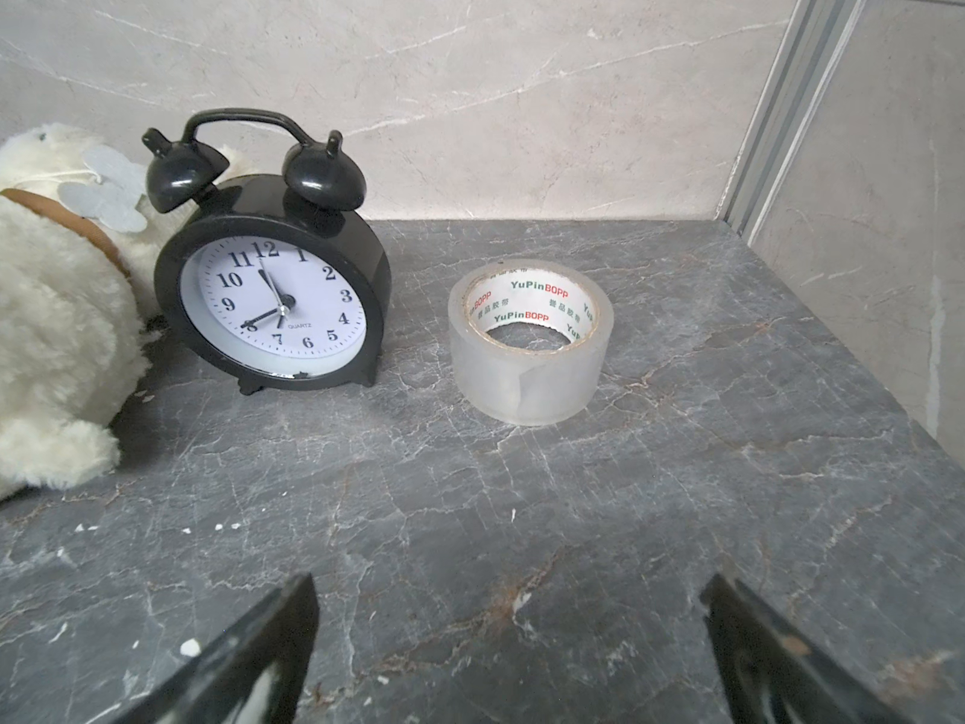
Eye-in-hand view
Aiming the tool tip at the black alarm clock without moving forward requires 12.3 cm left and 3.5 cm up.
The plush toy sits 22.7 cm from the gripper's fingertips.
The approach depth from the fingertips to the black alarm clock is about 13.4 cm.
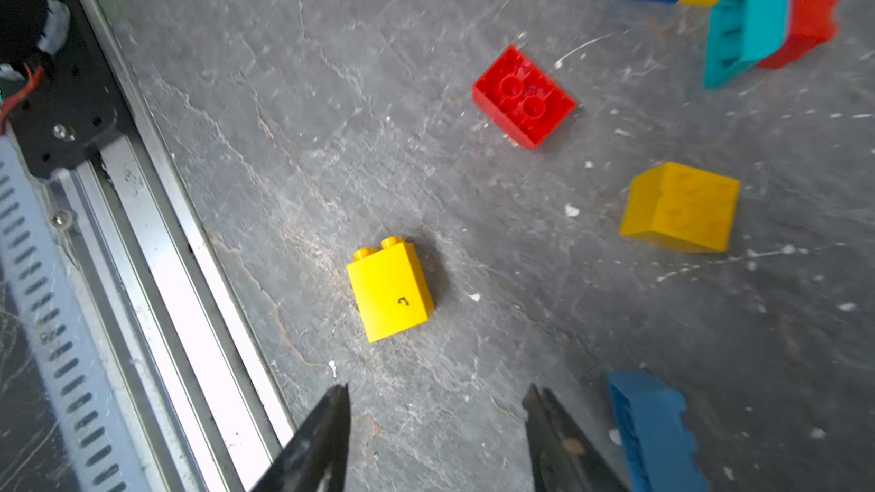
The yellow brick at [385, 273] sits 8.5 cm from the gripper's fingertips.
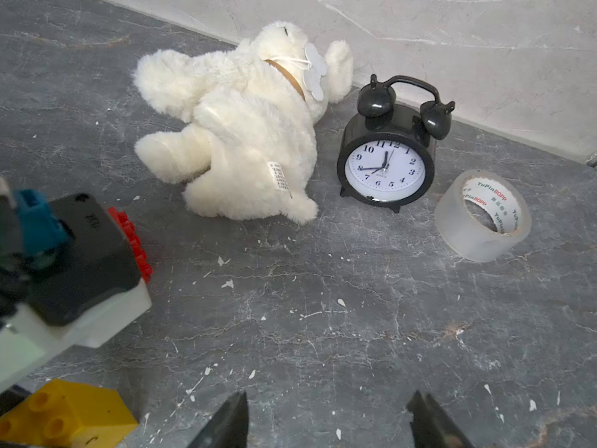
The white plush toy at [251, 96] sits 21.2 cm from the gripper's fingertips.
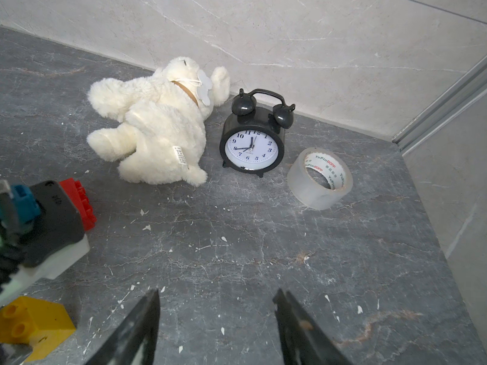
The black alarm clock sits 23.2 cm from the gripper's fingertips.
